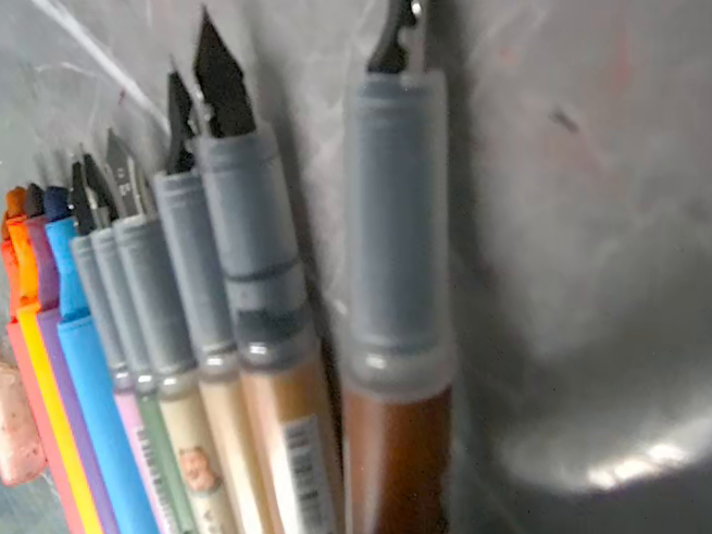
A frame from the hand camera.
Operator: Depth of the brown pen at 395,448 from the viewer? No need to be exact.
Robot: 8 cm
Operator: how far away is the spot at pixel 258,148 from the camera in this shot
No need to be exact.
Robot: 10 cm
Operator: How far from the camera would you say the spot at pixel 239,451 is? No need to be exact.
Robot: 12 cm
